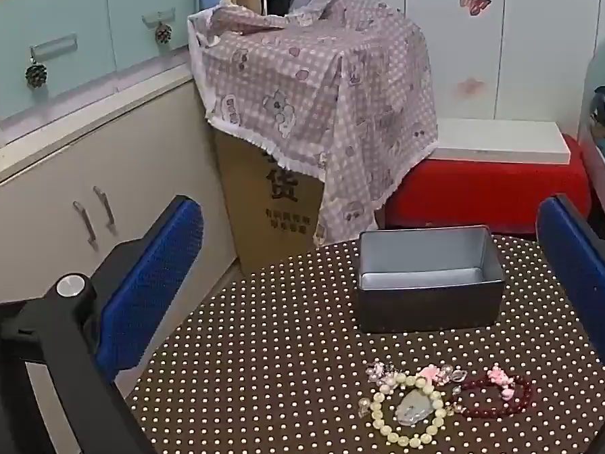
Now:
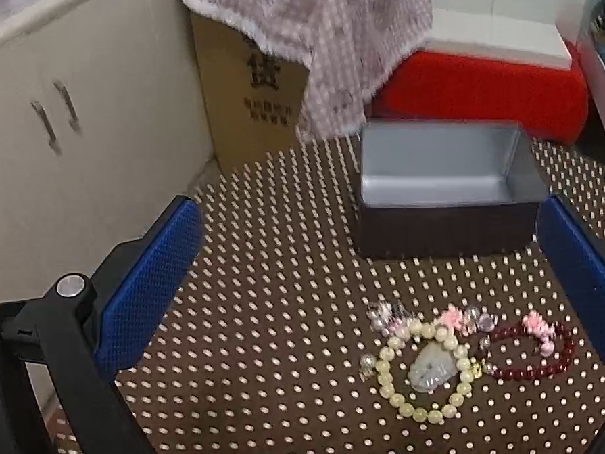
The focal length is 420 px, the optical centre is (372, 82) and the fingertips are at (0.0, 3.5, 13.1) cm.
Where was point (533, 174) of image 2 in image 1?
[499, 264]
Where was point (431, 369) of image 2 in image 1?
[413, 408]
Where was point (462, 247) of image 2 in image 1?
[443, 323]
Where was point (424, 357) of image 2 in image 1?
[407, 400]
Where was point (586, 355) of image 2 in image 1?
[543, 399]
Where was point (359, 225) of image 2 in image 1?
[359, 306]
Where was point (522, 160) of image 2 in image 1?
[491, 253]
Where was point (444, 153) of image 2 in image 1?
[428, 249]
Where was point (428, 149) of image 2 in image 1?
[414, 249]
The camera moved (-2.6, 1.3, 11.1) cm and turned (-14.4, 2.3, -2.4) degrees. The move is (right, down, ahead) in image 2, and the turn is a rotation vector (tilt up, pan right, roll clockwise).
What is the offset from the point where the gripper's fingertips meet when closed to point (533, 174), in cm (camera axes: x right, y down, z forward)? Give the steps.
In image 1: (499, 264)
Lens distortion: large, but it mostly cancels out here
With the camera's turn undone = (499, 264) rotated by (14.4, -2.3, 2.4) degrees = (467, 152)
Shift in x = 467 − 533 = -66 px
Pixels from centre = 467 − 372 = 95 px
Depth = (focal length × move right − pixels from centre × move ahead) ÷ shift = (420 × (-2.6) − 95 × 11.1) ÷ (-66) = (-1092 − 1054.5) ÷ (-66) = -2146.5 ÷ (-66) = 32.5 cm
Right of the camera ≈ 13.3 cm
Down from the camera ≈ 7.7 cm
From the fingertips = (right, down, depth) − fingertips = (13.3, 7.7, 32.5) − (0.0, 3.5, 13.1) = (13.3, 4.2, 19.4) cm
If I closed now, would that point be between the fingertips? no
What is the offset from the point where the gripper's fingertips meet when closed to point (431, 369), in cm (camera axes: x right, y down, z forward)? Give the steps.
In image 1: (413, 408)
Lens distortion: too large to triangulate
Depth by eye ≈ 22.7 cm
Right of the camera ≈ 3.9 cm
Down from the camera ≈ 18.8 cm
From the fingertips = (right, down, depth) − fingertips = (3.9, 18.8, 22.7) − (0.0, 3.5, 13.1) = (3.9, 15.3, 9.6) cm
If I closed now, would that point be between the fingertips? no
